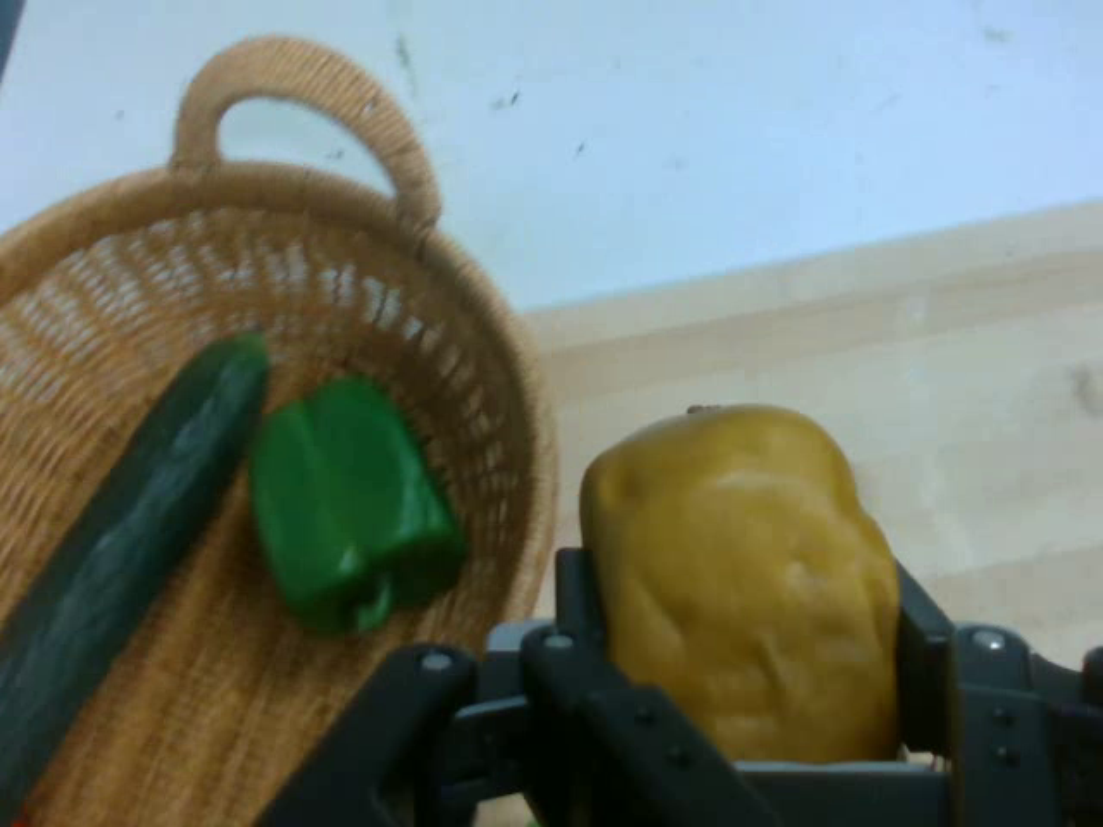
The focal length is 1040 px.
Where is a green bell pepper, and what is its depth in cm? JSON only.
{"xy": [348, 503], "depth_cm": 34.9}
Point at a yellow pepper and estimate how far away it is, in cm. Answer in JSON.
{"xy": [745, 578], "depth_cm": 14.7}
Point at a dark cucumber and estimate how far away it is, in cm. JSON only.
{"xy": [121, 552], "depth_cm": 36.5}
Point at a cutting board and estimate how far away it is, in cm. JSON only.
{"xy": [965, 397], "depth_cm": 41.9}
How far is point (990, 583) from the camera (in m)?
0.39
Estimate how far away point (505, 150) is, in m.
0.49
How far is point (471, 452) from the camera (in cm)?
40.5
